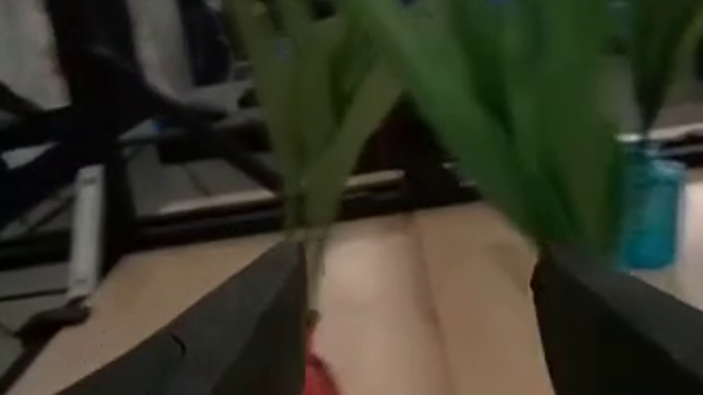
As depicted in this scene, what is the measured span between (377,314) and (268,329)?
19.26 inches

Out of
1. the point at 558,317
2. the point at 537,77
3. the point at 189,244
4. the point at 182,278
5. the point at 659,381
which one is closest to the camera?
the point at 659,381

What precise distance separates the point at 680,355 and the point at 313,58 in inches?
7.84

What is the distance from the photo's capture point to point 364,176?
908mm

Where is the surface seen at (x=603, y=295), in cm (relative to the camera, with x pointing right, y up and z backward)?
(3.1, -1.2, -8.5)

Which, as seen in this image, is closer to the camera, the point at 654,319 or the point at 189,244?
the point at 654,319

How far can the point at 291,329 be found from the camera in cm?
9.2

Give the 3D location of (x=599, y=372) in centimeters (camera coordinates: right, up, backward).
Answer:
(3.0, -2.1, -8.5)

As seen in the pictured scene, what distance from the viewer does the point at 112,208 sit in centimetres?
78.0

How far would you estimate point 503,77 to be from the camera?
153mm

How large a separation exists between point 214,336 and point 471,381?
40.5 centimetres

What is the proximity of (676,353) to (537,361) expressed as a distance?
41.5cm

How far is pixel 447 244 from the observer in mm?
671

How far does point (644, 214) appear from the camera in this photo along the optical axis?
1.877ft

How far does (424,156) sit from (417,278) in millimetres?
218

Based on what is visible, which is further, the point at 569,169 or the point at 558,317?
the point at 569,169

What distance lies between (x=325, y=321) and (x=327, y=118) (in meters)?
0.330

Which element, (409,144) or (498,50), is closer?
(498,50)

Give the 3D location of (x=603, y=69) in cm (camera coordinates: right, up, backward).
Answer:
(4.9, 2.5, -13.3)

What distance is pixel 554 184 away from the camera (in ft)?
0.484

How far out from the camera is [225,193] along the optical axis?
94.7 cm

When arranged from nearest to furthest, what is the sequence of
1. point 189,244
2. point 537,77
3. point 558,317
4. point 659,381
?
point 659,381 < point 558,317 < point 537,77 < point 189,244

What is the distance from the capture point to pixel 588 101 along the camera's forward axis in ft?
0.446
